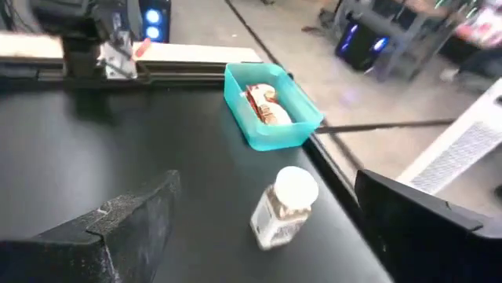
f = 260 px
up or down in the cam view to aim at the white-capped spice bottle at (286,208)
Down.
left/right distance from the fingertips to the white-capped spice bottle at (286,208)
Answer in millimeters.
Right: 26 mm.
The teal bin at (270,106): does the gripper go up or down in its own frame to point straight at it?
Down.
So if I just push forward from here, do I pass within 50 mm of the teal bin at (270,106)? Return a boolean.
False
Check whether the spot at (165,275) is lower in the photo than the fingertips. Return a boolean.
True.
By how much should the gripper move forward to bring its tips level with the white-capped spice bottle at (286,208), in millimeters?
About 118 mm.
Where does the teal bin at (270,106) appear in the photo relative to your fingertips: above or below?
Above.
